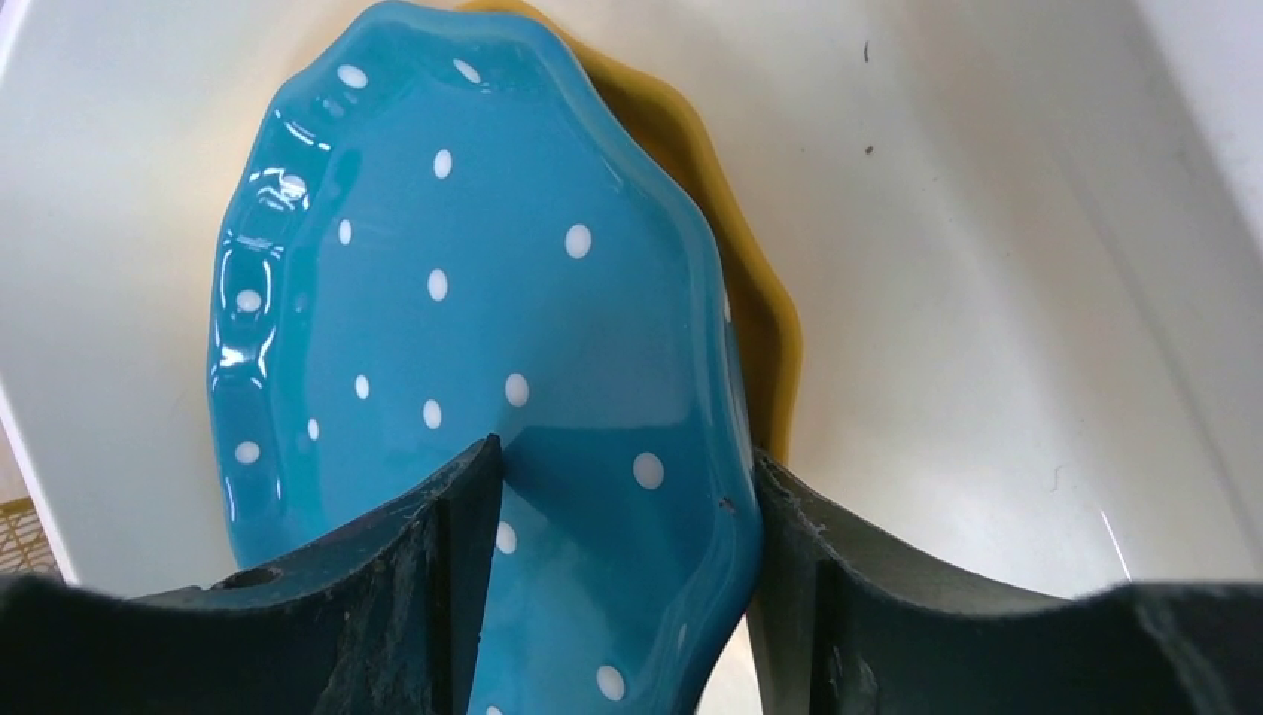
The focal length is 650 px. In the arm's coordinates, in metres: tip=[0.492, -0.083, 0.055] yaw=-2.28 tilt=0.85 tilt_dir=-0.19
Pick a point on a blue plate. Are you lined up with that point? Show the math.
Blue plate: at (449, 298)
Going straight down, the gripper lands at: (614, 450)
Gap right in the image: about -0.038 m
Gap up in the image: about 0.035 m
Image right, in the arm's axes = (cos(yaw), sin(yaw)) = (cos(-2.28), sin(-2.28)) = (-0.651, -0.759)
Image up, in the arm's axes = (-sin(yaw), cos(yaw)) = (0.759, -0.651)
Move = gap right * image right + gap up * image up = -0.038 * (-0.651, -0.759) + 0.035 * (0.759, -0.651) = (0.051, 0.006) m
New position = tip + move = (0.492, -0.083) + (0.051, 0.006) = (0.543, -0.077) m
Length of the move = sqrt(0.051^2 + 0.006^2) = 0.051 m
Lined up (within 0.02 m)? 0.051 >= 0.02, so no
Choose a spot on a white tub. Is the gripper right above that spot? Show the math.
White tub: at (970, 298)
Going straight down, the gripper lands at: (614, 450)
Gap right in the image: about 0.069 m
Gap up in the image: about 0.036 m
Image right, in the arm's axes = (cos(yaw), sin(yaw)) = (cos(-2.28), sin(-2.28)) = (-0.651, -0.759)
Image up, in the arm's axes = (-sin(yaw), cos(yaw)) = (0.759, -0.651)
Move = gap right * image right + gap up * image up = 0.069 * (-0.651, -0.759) + 0.036 * (0.759, -0.651) = (-0.018, -0.076) m
New position = tip + move = (0.492, -0.083) + (-0.018, -0.076) = (0.474, -0.159) m
Length of the move = sqrt((-0.018)^2 + (-0.076)^2) = 0.078 m
Lined up (within 0.02 m)? 0.078 >= 0.02, so no
